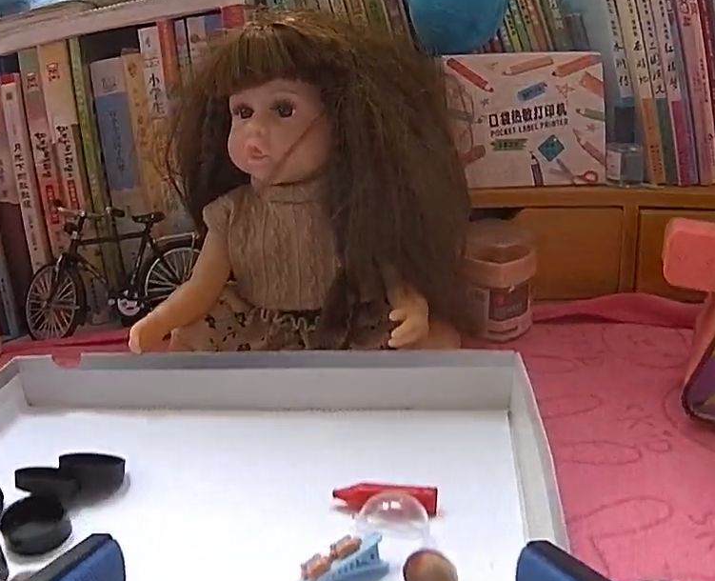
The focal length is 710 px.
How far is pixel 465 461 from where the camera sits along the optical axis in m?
0.333

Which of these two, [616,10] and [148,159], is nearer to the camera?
[616,10]

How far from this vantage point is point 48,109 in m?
0.509

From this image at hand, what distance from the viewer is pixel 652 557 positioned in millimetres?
260

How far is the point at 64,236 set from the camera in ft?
1.785

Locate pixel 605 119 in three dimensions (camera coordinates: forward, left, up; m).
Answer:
(0.495, -0.183, 0.130)

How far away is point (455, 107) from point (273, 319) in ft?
0.643

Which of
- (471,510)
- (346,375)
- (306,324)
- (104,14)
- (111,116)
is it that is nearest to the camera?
(471,510)

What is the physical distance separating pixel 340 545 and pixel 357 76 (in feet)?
0.824

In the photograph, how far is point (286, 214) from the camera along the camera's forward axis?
432mm

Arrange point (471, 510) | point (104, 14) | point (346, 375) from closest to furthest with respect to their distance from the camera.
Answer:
point (471, 510) → point (346, 375) → point (104, 14)

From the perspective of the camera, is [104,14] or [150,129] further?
[150,129]

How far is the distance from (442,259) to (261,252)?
11.2 cm

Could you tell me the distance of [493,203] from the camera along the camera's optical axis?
500 millimetres

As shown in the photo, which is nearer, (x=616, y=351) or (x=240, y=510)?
(x=240, y=510)

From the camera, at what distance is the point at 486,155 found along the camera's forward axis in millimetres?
499

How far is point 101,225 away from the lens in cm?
53.8

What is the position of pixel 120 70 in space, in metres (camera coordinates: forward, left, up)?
(0.517, 0.182, 0.176)

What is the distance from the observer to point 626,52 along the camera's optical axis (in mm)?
485

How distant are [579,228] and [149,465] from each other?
13.36 inches

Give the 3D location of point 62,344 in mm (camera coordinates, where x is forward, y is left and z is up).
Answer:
(507, 224, -37)

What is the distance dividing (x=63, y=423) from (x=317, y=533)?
0.619 feet

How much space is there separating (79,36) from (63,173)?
0.362 ft
